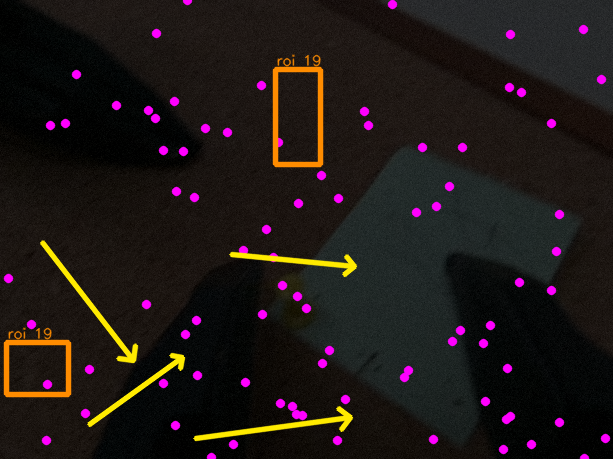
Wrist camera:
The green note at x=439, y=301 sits 11 centimeters from the camera.
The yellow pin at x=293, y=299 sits 10 centimeters from the camera.
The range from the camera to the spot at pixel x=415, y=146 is 14 centimeters.
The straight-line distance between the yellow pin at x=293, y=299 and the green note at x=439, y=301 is 4 centimeters.
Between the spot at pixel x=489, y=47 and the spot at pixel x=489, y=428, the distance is 17 centimeters.
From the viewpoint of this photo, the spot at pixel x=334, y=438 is 9 centimeters away.
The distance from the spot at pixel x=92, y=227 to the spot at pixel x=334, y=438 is 8 centimeters.
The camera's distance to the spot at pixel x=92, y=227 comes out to 13 centimeters.
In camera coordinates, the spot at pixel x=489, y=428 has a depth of 9 centimeters.
